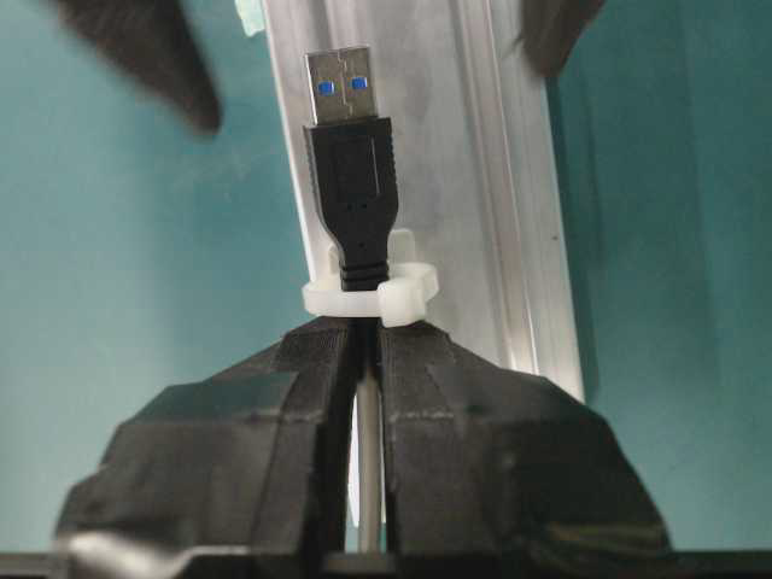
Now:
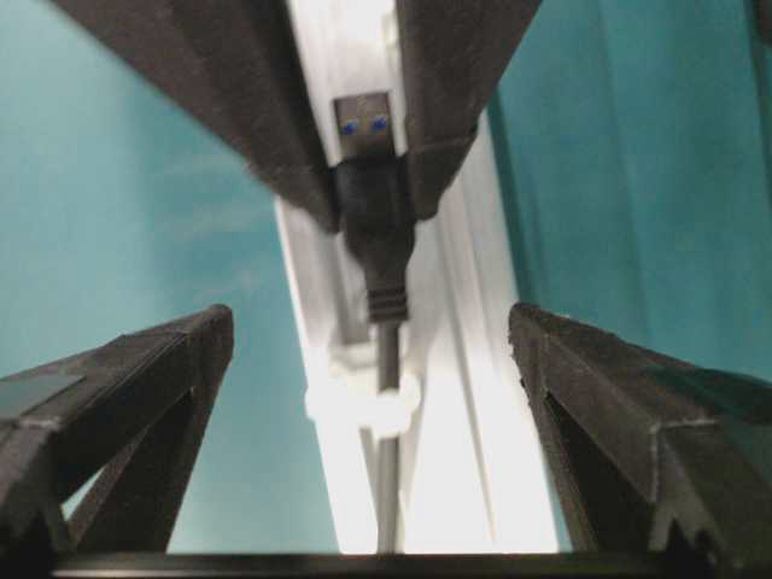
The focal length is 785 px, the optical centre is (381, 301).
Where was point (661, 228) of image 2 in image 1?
[714, 107]
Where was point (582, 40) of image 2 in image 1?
out of view
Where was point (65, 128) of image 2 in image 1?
out of view
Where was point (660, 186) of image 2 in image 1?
[716, 56]
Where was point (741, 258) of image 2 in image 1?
out of view
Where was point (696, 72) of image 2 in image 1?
out of view
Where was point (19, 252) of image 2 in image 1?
out of view
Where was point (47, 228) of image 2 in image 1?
out of view
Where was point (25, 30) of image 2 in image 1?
out of view
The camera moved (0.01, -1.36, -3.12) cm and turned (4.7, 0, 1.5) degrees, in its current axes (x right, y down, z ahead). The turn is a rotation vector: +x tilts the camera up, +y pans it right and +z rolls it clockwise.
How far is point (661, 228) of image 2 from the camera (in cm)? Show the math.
Same point in image 1: (714, 107)
Lens distortion: small
Corrected for the turn = (714, 107) rotated by (-4.7, 0, -1.5) degrees = (704, 166)
Parallax in y = 166 - 228 = -62 px
Pixels from centre = 166 - 301 = -135 px
Depth = (focal length × move down - pixels from centre × move ahead) / parallax = (785 × (-1.36) - (-135) × (-3.12)) / (-62) = (-1067.6 - 421.2) / (-62) = -1488.8 / (-62) = 24.0 cm
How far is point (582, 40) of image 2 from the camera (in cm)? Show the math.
Same point in image 1: out of view, so can't triangulate
Depth ≈ 23.1 cm
